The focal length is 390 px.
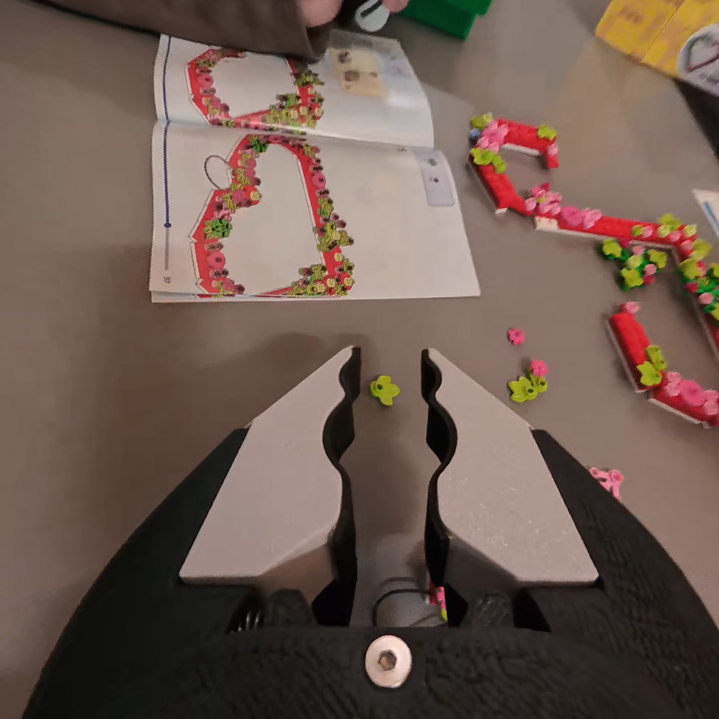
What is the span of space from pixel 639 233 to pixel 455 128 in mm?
153

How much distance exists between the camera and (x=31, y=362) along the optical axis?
6.75 inches

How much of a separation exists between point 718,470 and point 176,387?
0.931ft

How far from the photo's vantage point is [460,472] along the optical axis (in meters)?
0.080

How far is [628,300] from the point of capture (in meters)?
0.250

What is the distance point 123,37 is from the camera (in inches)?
10.92

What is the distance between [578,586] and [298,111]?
29.0 cm

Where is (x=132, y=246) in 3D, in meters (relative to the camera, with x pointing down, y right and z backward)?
(-0.053, -0.108, -0.205)

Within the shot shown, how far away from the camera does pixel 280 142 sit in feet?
0.810

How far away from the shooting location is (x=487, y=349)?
0.213 metres

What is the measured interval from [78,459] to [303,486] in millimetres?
123

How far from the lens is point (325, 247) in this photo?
0.225 meters

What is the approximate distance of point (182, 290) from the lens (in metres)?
0.194

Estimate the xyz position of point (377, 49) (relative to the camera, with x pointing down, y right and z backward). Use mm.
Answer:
(-237, 16, -323)

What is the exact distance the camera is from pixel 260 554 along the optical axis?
6.7 centimetres

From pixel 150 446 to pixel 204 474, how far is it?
0.306 feet

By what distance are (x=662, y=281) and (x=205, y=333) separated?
0.973ft

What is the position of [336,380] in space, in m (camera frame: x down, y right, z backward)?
(0.007, -0.006, -0.115)
